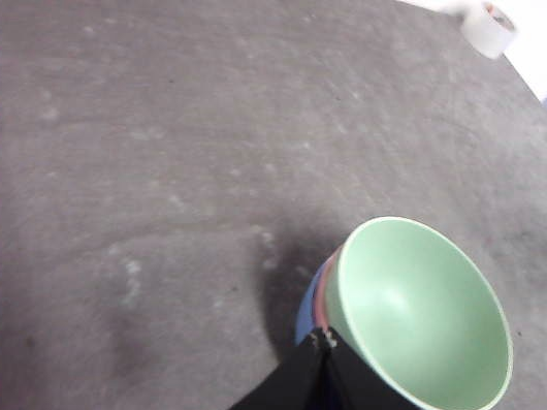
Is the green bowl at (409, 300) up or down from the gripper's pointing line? Move down.
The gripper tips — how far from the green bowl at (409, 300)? That's about 292 millimetres.
